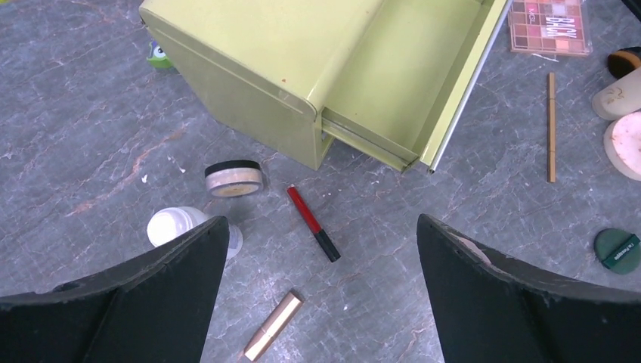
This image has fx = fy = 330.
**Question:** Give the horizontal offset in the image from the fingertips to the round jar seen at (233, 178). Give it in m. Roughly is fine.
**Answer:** For the round jar seen at (233, 178): 0.09 m to the left.

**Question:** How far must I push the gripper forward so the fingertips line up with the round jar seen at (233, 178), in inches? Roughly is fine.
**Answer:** Something like 6 in.

